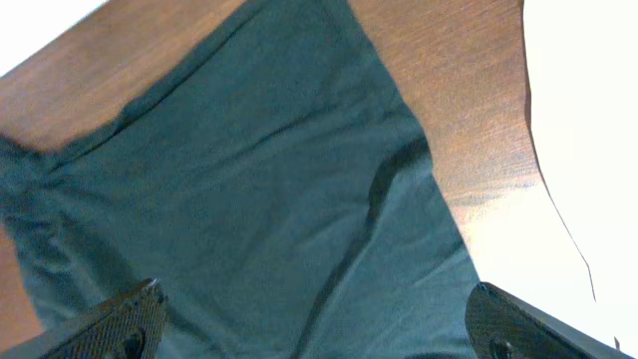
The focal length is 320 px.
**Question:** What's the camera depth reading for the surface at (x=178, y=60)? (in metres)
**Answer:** 0.420

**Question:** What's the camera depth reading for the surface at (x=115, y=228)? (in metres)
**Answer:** 0.474

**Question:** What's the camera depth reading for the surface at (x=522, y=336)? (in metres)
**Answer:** 0.071

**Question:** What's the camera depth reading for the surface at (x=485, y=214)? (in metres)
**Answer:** 0.355

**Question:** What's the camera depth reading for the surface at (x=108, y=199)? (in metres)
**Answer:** 0.471

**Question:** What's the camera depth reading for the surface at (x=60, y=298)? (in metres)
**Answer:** 0.515

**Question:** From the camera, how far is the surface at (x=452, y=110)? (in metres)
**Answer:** 0.351

